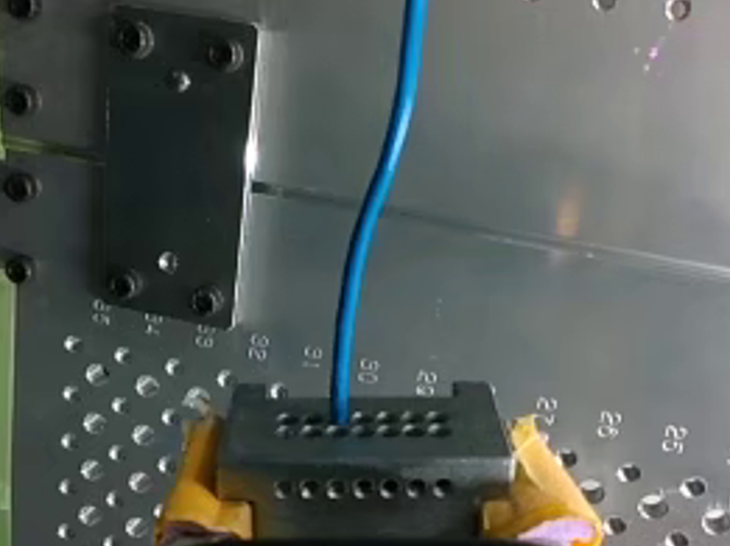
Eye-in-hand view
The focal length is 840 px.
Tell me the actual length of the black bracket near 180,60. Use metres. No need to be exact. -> 0.10
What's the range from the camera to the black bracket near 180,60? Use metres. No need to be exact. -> 0.27
